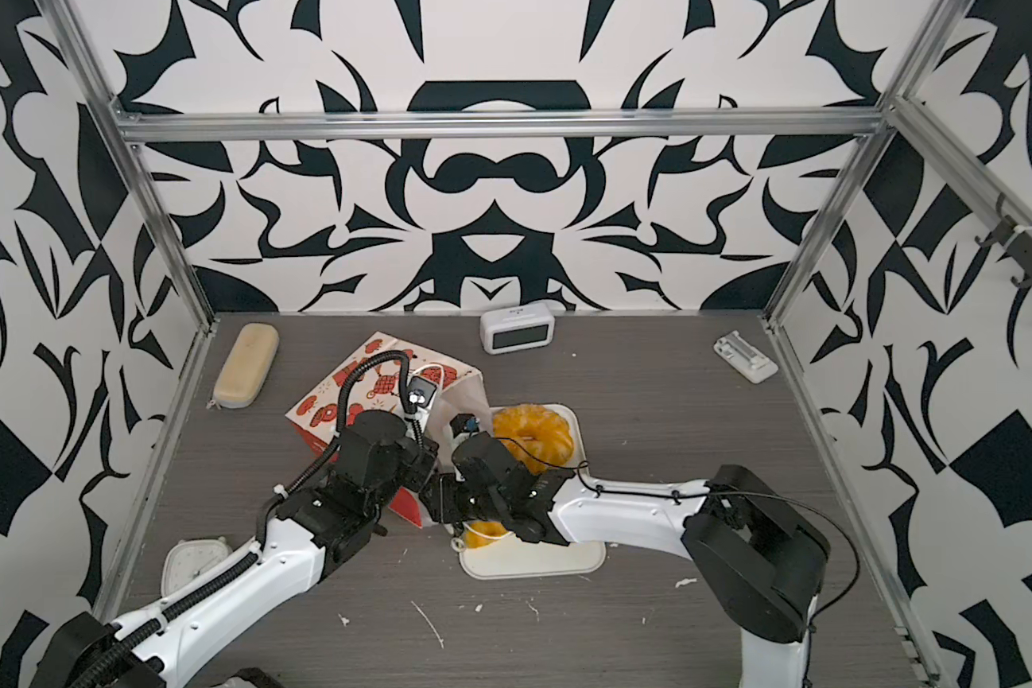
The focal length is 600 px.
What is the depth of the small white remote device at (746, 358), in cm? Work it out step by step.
Real size ~ 11.9 cm
Edges: (721, 336), (770, 380)
Size in the image = sqrt((770 - 721)**2 + (380 - 336)**2) = 66 px
Depth = focal length * real size / size in the image = 600 * 11.9 / 66 = 108.2 cm
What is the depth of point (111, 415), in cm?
96.7
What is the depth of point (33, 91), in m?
0.80
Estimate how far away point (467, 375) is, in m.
0.85
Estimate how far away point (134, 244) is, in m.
1.04
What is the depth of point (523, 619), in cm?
85.7
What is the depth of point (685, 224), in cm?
112.9
